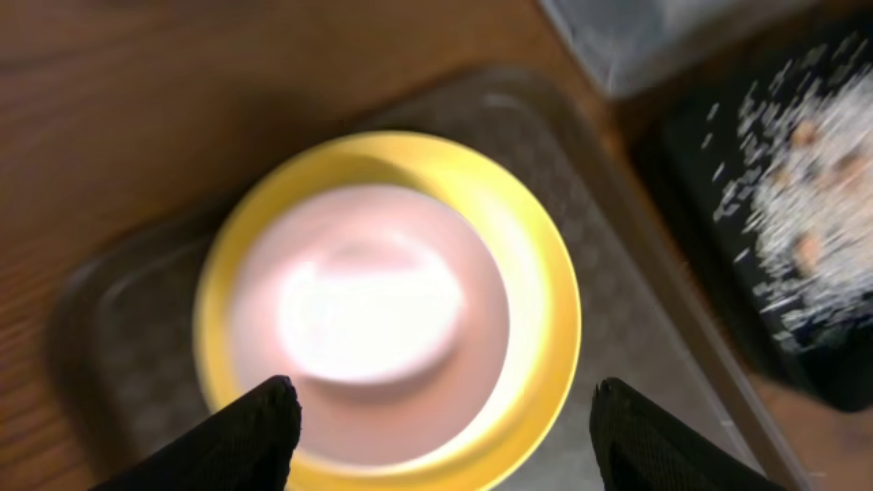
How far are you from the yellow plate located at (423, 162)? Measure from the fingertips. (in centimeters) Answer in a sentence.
That's about 16.1 cm.
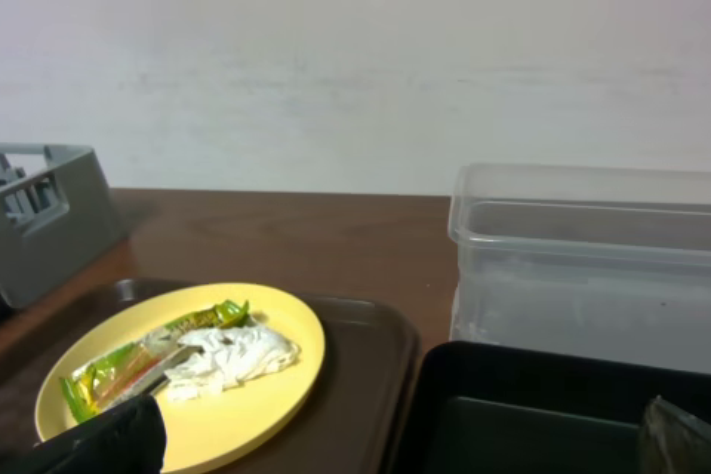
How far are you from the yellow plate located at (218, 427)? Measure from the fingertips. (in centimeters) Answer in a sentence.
That's about 24.0 cm.
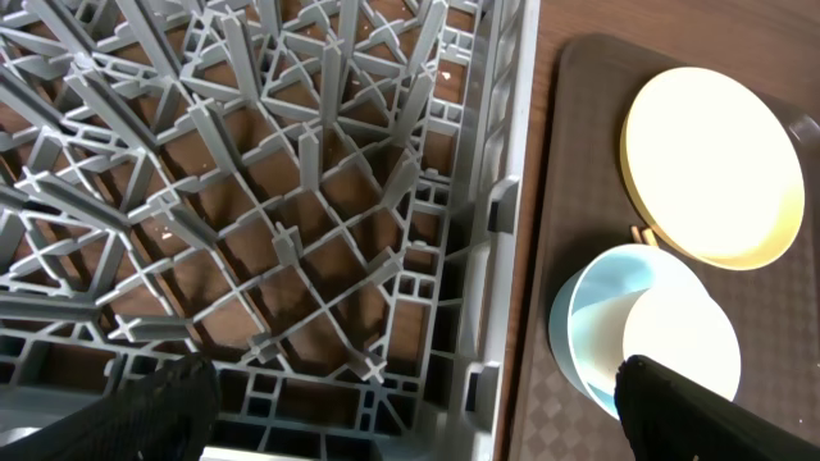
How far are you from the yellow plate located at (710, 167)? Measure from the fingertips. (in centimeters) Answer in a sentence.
That's about 40.1 cm.
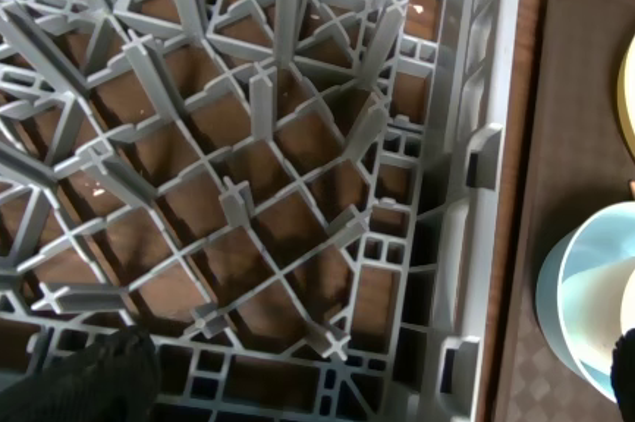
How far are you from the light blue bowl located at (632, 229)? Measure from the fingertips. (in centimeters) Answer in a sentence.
That's about 26.3 cm.
